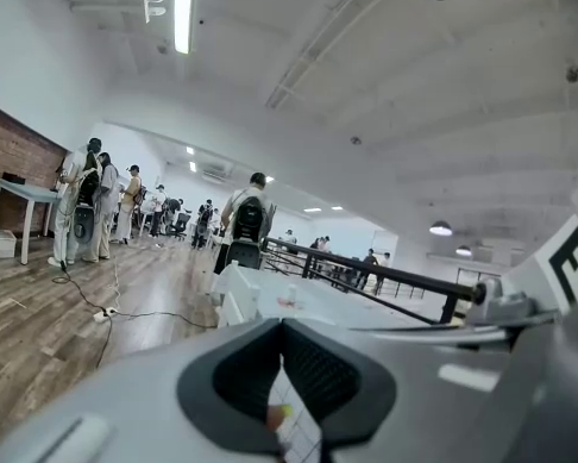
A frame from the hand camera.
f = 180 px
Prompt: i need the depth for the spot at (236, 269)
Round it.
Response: about 0.7 m

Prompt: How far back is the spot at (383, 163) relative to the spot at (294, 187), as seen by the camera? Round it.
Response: about 0.5 m

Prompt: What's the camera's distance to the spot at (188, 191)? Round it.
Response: about 4.8 m

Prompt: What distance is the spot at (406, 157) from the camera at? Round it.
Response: about 3.4 m

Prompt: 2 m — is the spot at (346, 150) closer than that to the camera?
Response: no

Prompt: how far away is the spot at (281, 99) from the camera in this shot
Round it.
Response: about 2.7 m

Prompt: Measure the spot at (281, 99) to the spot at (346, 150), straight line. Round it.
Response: about 1.8 m

